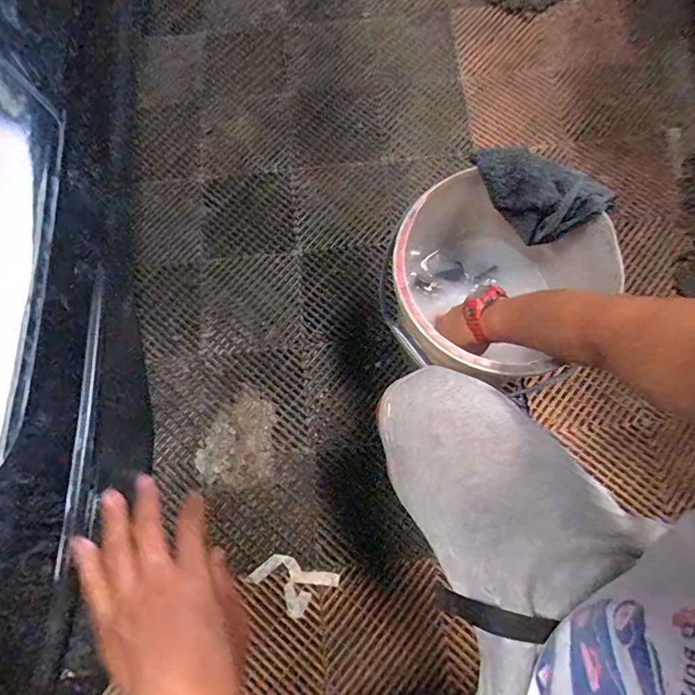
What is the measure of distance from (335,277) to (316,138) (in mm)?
343

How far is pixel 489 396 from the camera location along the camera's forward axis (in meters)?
0.556

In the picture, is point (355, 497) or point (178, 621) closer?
point (178, 621)

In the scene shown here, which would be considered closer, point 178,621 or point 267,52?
point 178,621

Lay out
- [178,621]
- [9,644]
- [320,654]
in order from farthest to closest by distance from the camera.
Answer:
1. [320,654]
2. [9,644]
3. [178,621]

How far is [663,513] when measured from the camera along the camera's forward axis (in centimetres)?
81.0

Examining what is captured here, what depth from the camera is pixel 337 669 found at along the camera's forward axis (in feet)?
2.532

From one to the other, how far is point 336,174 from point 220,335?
0.431 m

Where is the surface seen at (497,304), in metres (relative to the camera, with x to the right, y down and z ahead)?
(0.198, -0.057, 0.620)

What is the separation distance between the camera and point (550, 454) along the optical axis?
517mm

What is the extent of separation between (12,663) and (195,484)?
0.511m

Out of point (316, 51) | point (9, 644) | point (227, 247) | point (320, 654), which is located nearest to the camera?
point (9, 644)

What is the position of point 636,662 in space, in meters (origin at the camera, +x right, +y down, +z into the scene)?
(0.185, 0.201, 0.300)

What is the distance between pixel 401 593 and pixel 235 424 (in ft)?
1.366

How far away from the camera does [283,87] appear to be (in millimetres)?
1096

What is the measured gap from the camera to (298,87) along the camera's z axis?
3.592ft

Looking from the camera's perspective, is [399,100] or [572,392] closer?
[572,392]

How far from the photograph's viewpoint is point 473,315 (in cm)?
66.8

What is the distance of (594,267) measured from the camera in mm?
715

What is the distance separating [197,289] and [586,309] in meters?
0.742

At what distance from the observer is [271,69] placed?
1.111 m

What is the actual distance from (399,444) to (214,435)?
460mm

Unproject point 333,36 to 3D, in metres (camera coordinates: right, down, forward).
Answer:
(-0.035, -0.748, 1.125)
